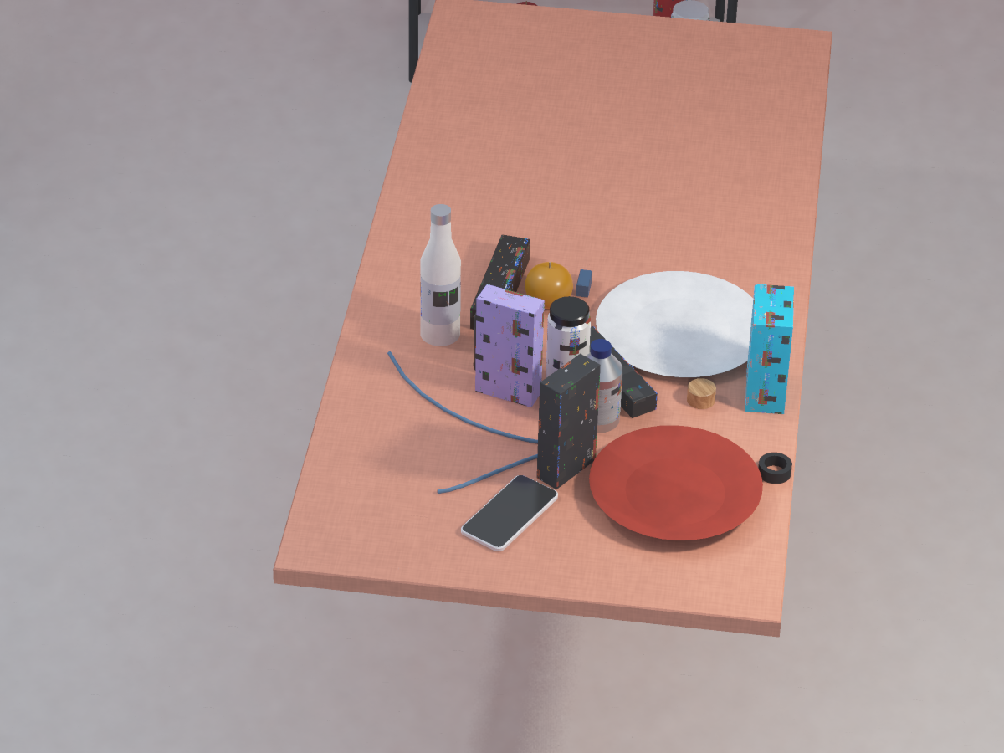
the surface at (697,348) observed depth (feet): 14
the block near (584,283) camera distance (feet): 15
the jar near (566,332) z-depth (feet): 14
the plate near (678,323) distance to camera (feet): 15
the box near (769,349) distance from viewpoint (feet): 14
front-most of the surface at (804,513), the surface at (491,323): surface at (491,323)
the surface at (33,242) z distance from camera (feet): 19
